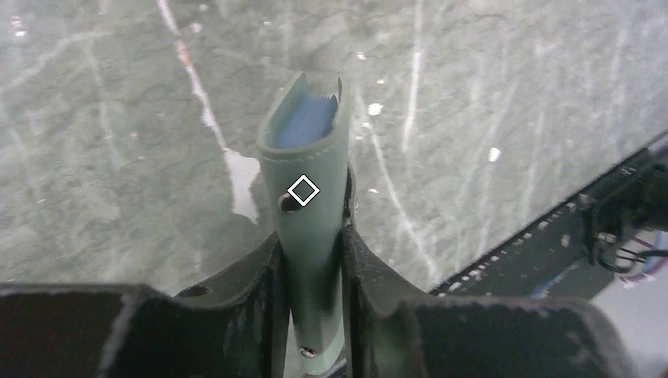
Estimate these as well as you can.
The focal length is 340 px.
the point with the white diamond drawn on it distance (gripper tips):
6.2 cm
